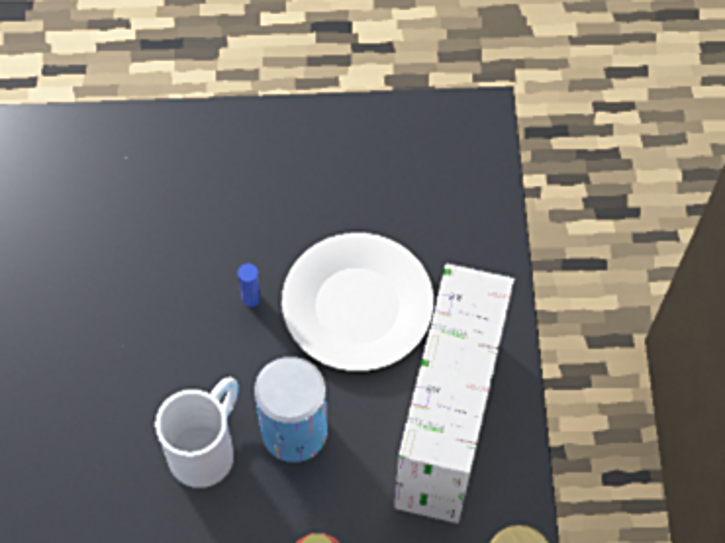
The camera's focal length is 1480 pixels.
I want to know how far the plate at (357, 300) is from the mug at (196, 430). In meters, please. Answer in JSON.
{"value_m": 0.22}

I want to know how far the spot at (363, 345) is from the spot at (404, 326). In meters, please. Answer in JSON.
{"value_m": 0.05}

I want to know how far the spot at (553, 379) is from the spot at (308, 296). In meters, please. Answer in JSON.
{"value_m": 0.89}

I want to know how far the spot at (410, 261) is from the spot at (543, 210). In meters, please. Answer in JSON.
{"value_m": 0.96}

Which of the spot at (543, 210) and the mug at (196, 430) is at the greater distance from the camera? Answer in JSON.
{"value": "spot at (543, 210)"}

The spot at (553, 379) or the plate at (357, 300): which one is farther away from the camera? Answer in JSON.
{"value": "spot at (553, 379)"}

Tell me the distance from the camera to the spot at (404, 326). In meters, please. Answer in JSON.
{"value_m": 1.53}

